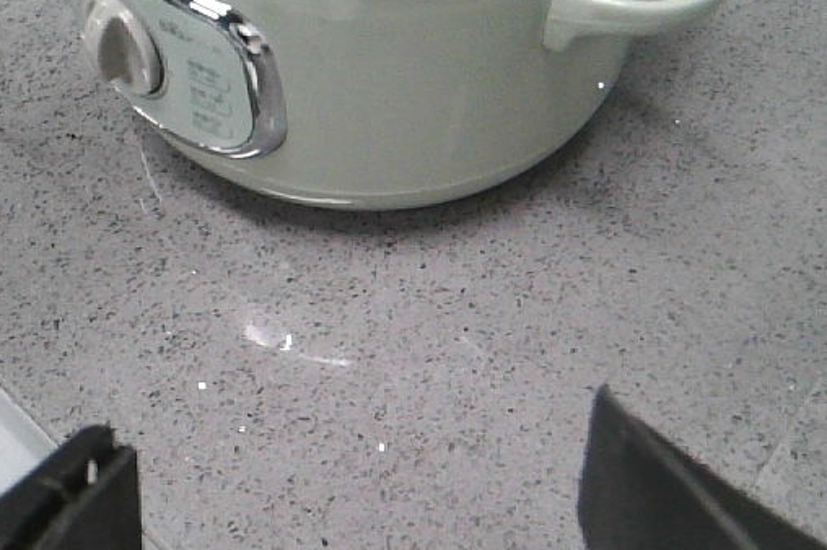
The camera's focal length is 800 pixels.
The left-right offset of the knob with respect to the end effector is eight centimetres to the left.
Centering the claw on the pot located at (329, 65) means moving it one centimetre to the left and four centimetres up.
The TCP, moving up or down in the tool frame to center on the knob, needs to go four centimetres up.
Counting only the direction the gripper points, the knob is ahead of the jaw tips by twenty centimetres.
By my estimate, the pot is twenty-six centimetres from the camera.
